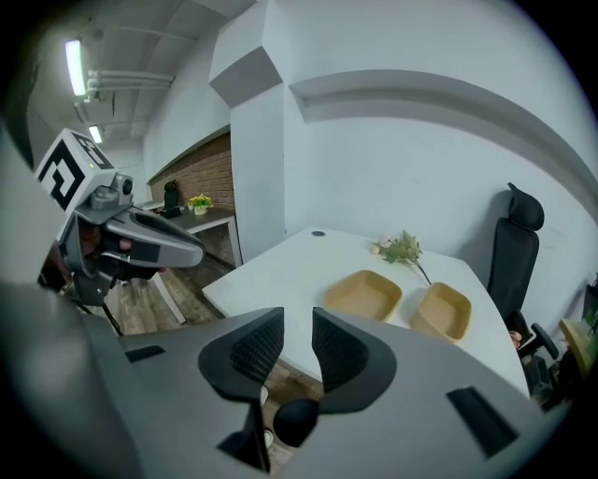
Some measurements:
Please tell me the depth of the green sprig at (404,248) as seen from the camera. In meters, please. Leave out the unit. 0.443
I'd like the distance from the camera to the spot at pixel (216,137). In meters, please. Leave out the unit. 1.014
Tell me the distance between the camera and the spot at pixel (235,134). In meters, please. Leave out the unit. 0.698
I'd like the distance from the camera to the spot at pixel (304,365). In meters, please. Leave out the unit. 0.175
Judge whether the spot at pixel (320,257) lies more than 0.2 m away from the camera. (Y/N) Y
